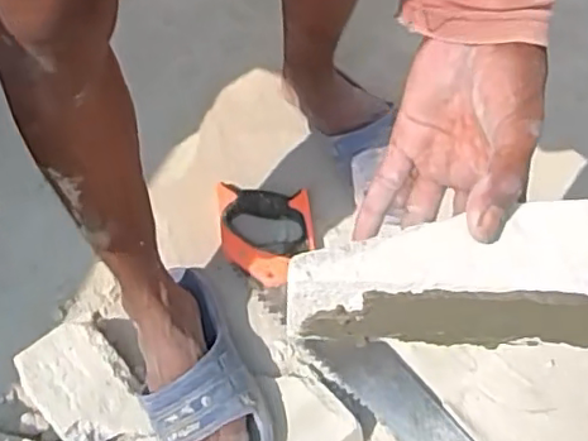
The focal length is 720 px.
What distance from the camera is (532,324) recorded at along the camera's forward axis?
0.387m

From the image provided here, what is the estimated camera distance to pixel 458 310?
377mm

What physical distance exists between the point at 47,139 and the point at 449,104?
1.012 feet

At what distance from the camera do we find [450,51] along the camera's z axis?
39.6 centimetres

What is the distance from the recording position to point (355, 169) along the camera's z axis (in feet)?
2.847

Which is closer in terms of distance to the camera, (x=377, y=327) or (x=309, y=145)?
(x=377, y=327)

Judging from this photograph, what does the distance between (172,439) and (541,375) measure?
0.396m

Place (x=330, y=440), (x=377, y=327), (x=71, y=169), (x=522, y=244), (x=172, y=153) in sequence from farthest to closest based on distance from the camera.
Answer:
(x=172, y=153)
(x=330, y=440)
(x=71, y=169)
(x=377, y=327)
(x=522, y=244)

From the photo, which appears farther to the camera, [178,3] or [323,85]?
[178,3]

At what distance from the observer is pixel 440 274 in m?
0.358

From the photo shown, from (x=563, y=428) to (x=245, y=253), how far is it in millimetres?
400

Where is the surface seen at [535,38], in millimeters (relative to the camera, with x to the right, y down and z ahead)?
(127, -96, 377)

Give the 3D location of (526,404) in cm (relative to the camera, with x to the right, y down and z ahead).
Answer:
(24.9, 19.8, 75.6)

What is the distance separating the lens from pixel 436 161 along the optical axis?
0.433 metres

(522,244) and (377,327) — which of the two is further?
(377,327)

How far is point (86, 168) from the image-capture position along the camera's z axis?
1.898 ft

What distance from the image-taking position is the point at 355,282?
358 mm

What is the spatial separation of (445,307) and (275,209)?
514 mm

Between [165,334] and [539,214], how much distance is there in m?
0.450

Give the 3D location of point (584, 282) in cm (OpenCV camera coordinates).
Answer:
(14.7, 3.1, 35.8)

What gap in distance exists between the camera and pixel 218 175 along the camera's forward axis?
0.944 meters

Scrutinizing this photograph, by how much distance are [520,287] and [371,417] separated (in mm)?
441

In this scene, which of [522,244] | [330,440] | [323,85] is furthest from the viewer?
[323,85]
